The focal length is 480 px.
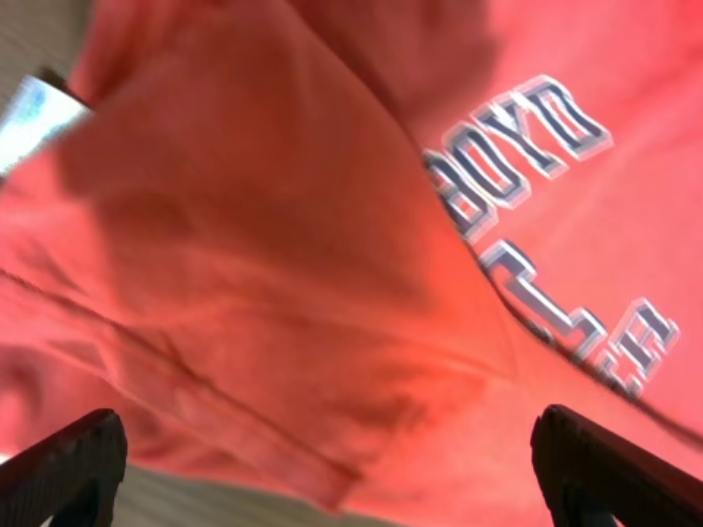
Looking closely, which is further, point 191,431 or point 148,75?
point 191,431

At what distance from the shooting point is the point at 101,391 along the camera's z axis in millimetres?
176

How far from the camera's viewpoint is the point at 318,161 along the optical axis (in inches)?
7.37

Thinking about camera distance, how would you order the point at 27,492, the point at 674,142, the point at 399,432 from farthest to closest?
the point at 674,142, the point at 399,432, the point at 27,492

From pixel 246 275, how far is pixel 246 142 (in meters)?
0.051

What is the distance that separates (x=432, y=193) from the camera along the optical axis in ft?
0.692

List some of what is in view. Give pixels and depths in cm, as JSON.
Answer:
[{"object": "white label", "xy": [27, 123], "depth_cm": 14.3}]

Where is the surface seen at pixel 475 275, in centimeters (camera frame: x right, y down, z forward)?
(5.9, 0.6, 23.2)

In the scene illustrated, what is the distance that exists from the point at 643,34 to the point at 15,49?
0.268 m

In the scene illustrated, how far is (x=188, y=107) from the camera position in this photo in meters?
0.161

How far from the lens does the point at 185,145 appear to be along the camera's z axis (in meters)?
0.163

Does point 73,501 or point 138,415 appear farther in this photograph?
point 138,415

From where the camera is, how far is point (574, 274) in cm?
26.5

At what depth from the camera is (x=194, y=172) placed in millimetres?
166

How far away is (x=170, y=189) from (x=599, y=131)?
20.8 centimetres

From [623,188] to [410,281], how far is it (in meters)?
0.138

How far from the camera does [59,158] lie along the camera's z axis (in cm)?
14.9

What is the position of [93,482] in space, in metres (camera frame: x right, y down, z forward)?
(-0.045, 0.038, 0.080)
